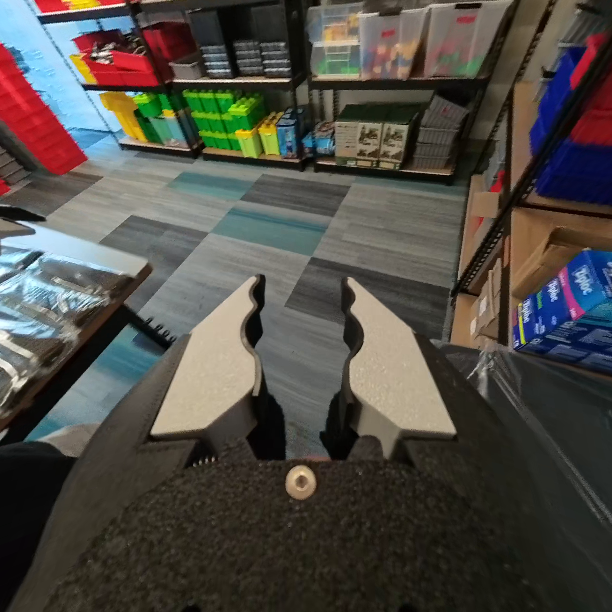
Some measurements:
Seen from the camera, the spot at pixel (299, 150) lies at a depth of 236.7 cm.
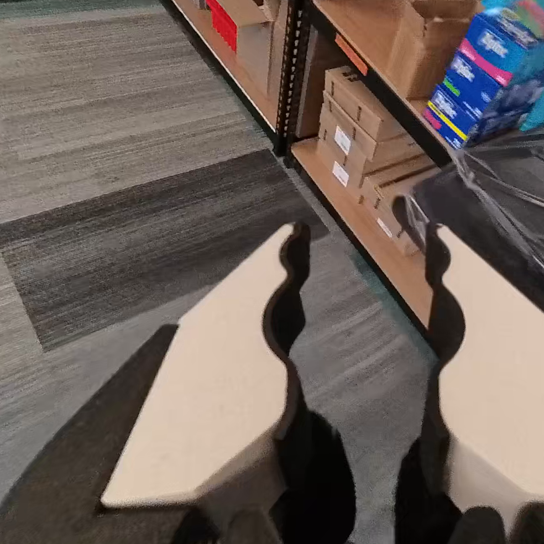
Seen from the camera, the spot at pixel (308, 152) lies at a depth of 168.6 cm.
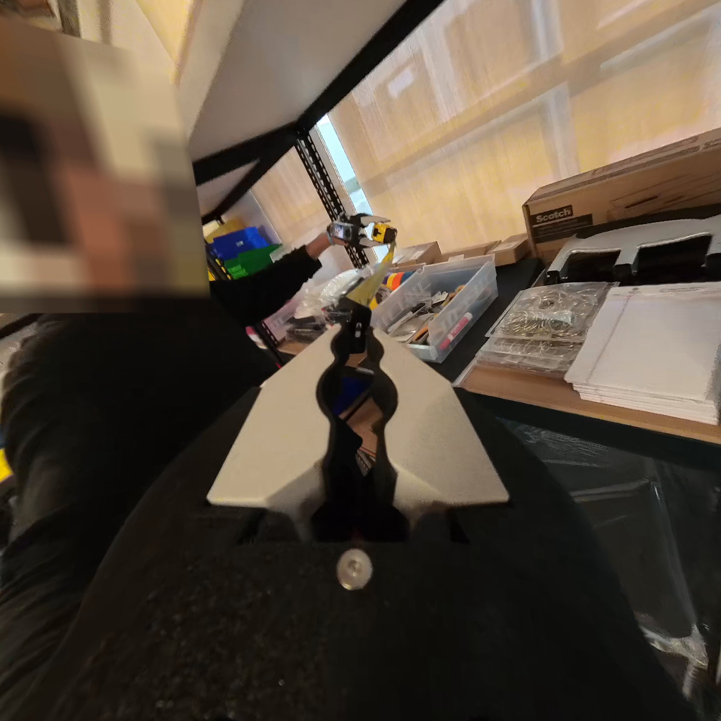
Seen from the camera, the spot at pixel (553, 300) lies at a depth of 56.5 cm.
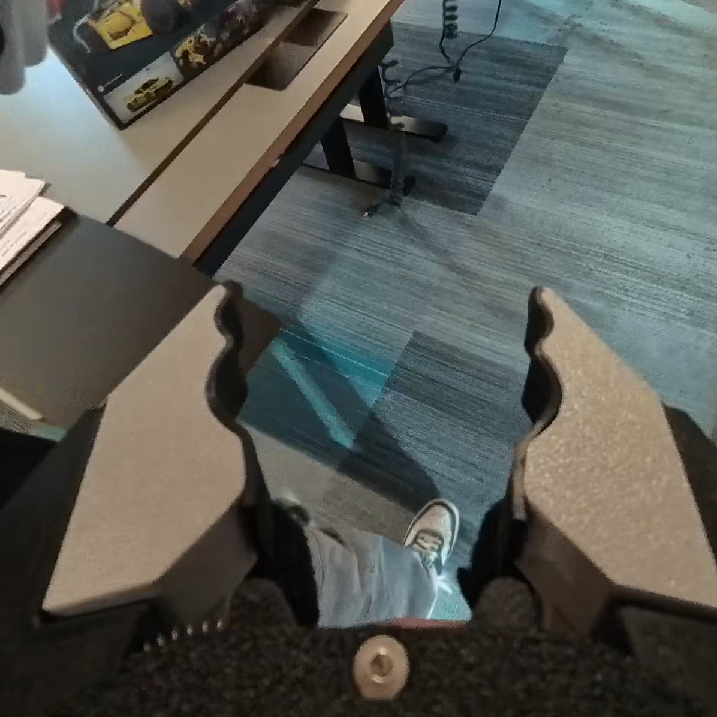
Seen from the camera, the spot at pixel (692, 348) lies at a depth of 121.6 cm.
